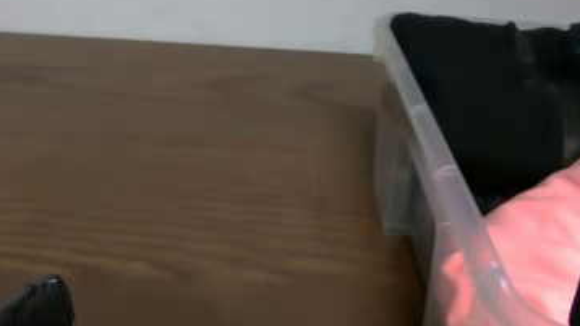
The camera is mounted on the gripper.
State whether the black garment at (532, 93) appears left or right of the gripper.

Right

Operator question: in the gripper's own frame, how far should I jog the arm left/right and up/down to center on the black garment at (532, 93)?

5.0 inches right, then 2.0 inches down

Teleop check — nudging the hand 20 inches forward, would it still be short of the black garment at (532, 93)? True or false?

False

